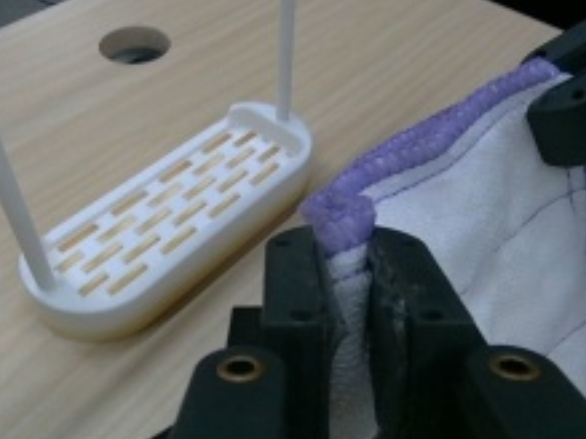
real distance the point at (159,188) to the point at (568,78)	21.2 cm
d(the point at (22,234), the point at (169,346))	8.0 cm
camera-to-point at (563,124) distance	13.7 cm
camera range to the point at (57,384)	24.1 cm
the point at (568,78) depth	14.3 cm
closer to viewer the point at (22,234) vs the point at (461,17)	the point at (22,234)
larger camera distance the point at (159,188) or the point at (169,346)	the point at (159,188)
